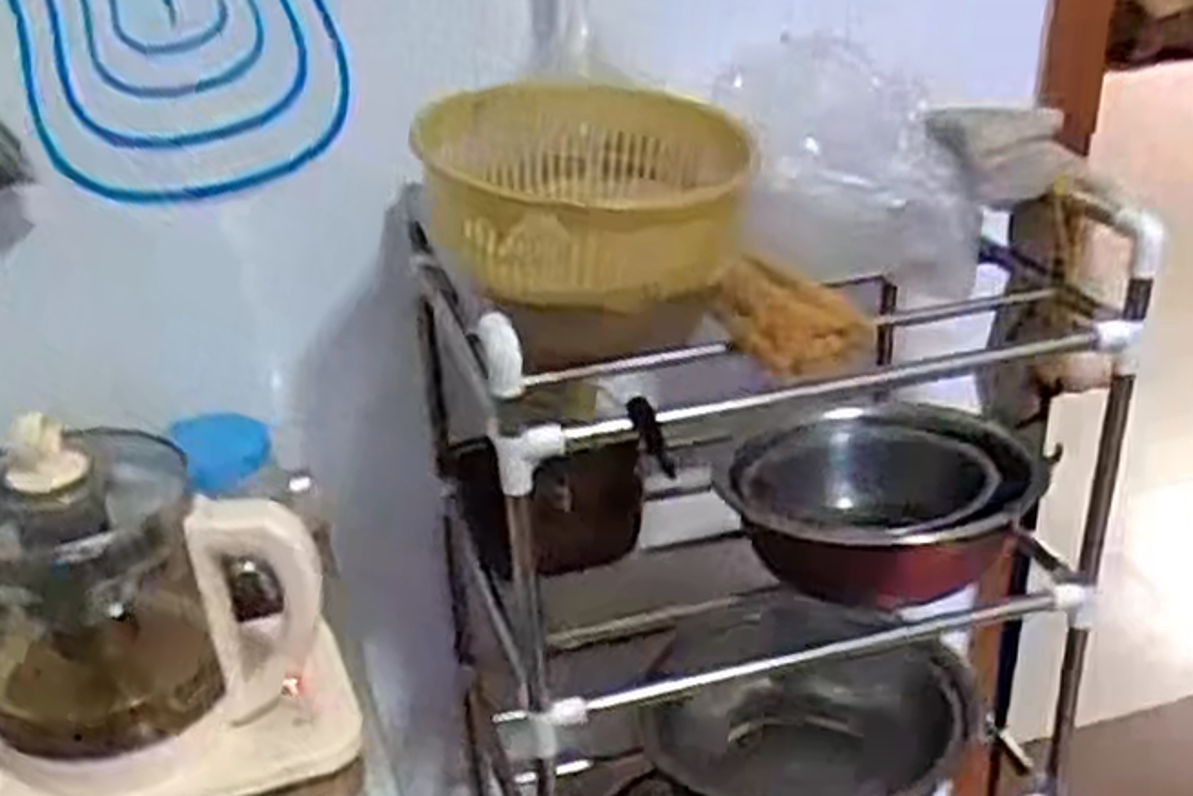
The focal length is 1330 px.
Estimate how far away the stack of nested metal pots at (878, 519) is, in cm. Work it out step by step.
Edge pixels: (714, 480), (1044, 480)
Physical span ≈ 23.9 cm
Span in the image = 1044 − 714 = 330 px
Distance = focal length × physical span / span in the image = 1330 × 23.9 / 330 = 96.3 cm
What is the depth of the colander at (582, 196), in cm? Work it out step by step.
Edge pixels: (411, 150), (754, 150)
Physical span ≈ 20.9 cm
Span in the image = 754 − 411 = 343 px
Distance = focal length × physical span / span in the image = 1330 × 20.9 / 343 = 81.0 cm
